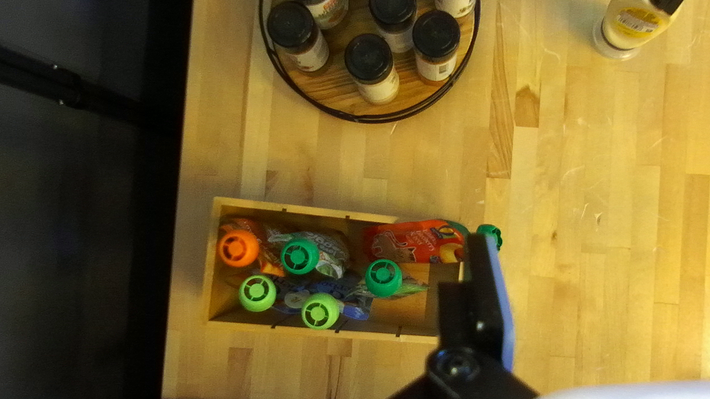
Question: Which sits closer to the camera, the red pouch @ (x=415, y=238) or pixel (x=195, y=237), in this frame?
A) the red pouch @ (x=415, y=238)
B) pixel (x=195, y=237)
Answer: A) the red pouch @ (x=415, y=238)

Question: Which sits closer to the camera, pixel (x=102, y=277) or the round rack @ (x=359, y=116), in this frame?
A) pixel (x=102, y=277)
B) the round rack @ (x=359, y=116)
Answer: B) the round rack @ (x=359, y=116)

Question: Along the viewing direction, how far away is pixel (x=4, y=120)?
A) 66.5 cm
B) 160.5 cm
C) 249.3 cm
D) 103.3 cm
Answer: A) 66.5 cm

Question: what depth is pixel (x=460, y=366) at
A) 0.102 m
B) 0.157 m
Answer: A) 0.102 m

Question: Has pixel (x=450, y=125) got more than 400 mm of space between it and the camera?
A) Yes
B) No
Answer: A) Yes

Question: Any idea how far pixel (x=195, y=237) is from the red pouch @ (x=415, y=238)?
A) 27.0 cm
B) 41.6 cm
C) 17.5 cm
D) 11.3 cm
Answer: A) 27.0 cm

